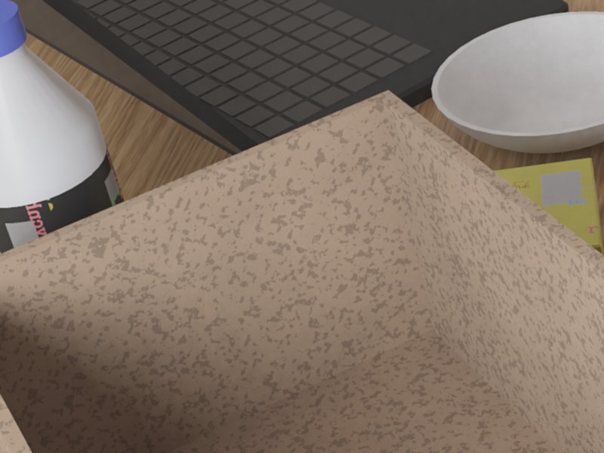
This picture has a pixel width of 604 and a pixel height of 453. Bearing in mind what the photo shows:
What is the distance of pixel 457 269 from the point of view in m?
0.682

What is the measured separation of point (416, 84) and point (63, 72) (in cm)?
25.1

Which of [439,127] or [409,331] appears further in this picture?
[439,127]

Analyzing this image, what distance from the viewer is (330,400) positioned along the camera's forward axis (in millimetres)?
719

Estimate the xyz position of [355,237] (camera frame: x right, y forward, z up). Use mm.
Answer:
(22, 706, -5)

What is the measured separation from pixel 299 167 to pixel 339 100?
0.243 meters

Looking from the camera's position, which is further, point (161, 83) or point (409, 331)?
point (161, 83)

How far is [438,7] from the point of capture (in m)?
0.988

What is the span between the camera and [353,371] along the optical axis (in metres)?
0.732

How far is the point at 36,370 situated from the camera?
66.8 centimetres

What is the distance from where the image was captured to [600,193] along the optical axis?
2.662 feet

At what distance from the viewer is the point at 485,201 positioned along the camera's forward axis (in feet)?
2.050

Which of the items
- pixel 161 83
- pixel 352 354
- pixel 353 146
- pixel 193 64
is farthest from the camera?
pixel 193 64

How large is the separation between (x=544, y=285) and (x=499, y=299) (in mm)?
50

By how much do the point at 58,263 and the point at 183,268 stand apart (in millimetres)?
52

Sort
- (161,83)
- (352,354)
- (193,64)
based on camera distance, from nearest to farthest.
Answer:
(352,354), (161,83), (193,64)

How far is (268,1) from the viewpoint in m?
1.046

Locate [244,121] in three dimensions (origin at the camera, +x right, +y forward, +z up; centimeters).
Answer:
(-3.1, 92.1, 5.7)

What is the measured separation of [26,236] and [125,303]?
65 mm

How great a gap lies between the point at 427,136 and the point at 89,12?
48.6 centimetres

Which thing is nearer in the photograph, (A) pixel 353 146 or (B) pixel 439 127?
(A) pixel 353 146

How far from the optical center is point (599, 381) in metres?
0.594

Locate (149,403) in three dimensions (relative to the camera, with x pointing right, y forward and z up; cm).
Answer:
(-6.3, 69.8, -7.3)
